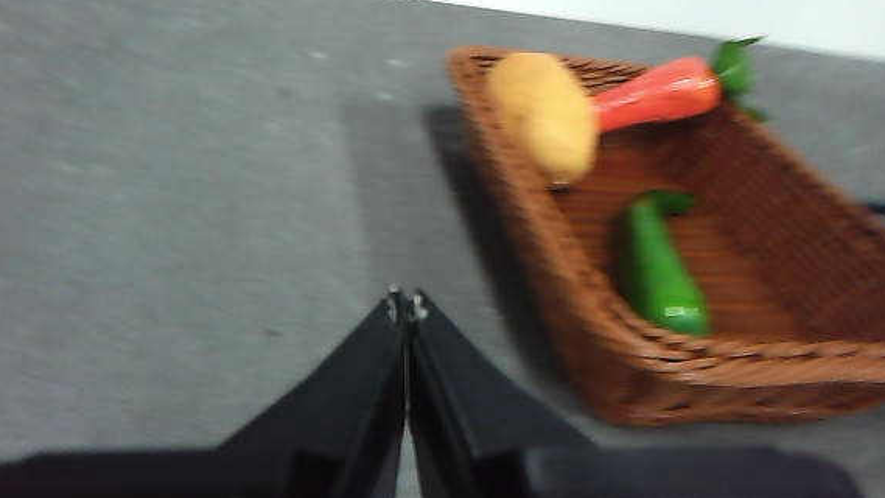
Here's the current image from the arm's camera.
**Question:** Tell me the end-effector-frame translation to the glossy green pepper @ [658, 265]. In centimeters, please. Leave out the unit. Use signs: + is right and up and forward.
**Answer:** +11.6, -8.3, +17.5

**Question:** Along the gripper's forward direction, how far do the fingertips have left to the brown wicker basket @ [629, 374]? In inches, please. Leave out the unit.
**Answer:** 4.0

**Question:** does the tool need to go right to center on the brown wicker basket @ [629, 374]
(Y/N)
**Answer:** Y

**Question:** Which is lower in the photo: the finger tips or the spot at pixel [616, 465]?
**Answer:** the spot at pixel [616, 465]

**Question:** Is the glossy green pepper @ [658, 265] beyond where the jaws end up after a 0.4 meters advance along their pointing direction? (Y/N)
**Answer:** N

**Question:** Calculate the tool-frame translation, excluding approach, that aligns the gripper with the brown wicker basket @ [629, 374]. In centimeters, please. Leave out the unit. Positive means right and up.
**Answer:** +8.1, -8.8

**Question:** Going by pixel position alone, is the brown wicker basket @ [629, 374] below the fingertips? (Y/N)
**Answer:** Y

